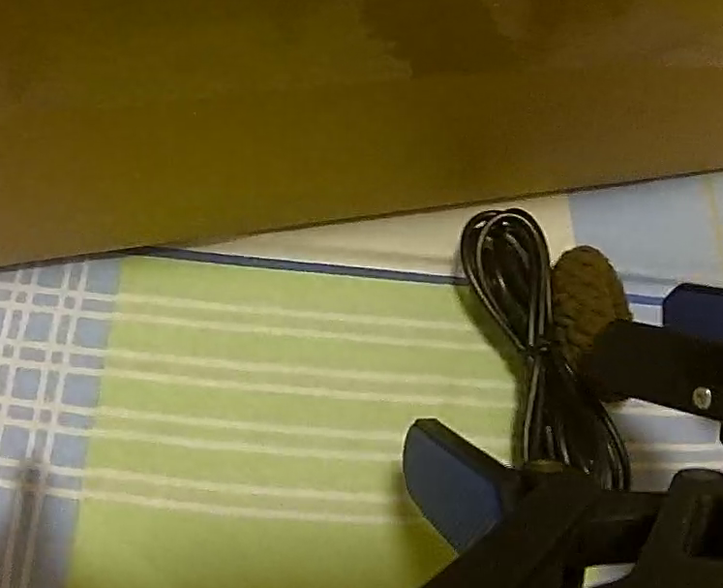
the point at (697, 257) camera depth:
25 cm
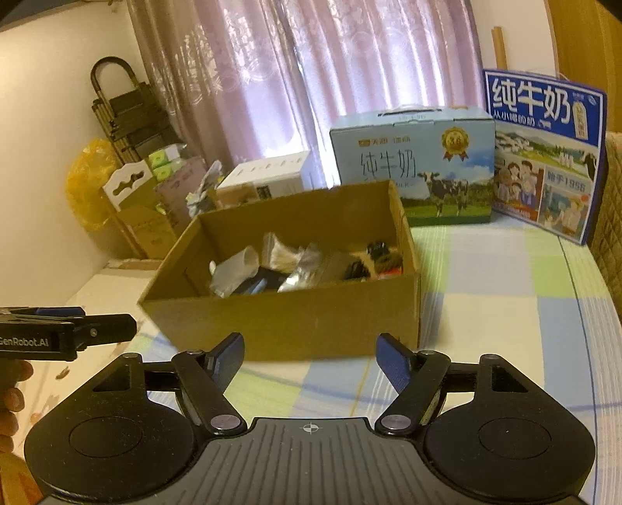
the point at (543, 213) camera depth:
39 cm
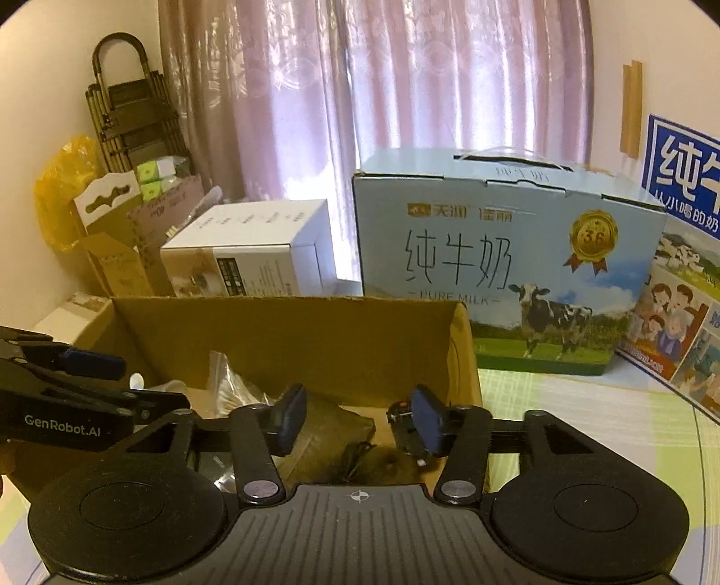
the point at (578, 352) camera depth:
29 cm
